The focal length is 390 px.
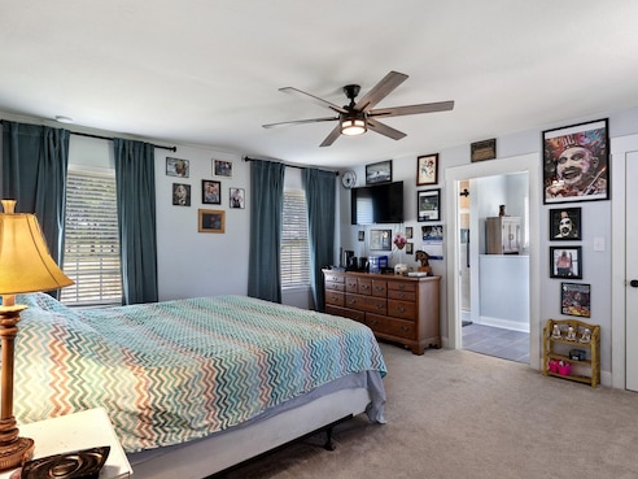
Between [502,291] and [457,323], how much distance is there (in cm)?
155

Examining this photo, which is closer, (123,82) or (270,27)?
(270,27)

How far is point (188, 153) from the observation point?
466 cm

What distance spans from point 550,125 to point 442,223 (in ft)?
5.02

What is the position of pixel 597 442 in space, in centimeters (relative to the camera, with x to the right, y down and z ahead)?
(180, 131, 253)

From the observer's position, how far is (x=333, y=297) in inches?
217

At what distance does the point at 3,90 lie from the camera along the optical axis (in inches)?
117

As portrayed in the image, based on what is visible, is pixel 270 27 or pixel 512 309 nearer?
pixel 270 27

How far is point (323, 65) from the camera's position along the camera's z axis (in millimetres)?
2474

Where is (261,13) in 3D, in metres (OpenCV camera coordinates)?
(-0.28, -1.11, 1.93)

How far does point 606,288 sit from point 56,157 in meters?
5.24

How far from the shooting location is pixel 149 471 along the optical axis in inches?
70.4

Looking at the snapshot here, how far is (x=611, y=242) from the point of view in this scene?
349 cm

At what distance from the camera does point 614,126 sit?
11.3ft

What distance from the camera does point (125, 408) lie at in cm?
171

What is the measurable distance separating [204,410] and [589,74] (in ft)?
10.4

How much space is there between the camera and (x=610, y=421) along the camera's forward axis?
9.27 ft

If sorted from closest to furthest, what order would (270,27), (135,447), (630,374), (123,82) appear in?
(135,447) < (270,27) < (123,82) < (630,374)

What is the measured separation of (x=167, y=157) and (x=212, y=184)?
0.60 meters

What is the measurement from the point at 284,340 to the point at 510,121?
298 centimetres

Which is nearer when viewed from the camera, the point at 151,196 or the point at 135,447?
the point at 135,447

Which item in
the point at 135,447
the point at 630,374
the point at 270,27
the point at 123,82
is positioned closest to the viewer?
the point at 135,447

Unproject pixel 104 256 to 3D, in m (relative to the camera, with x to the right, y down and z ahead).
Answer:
(-2.25, 0.18, 4.11)
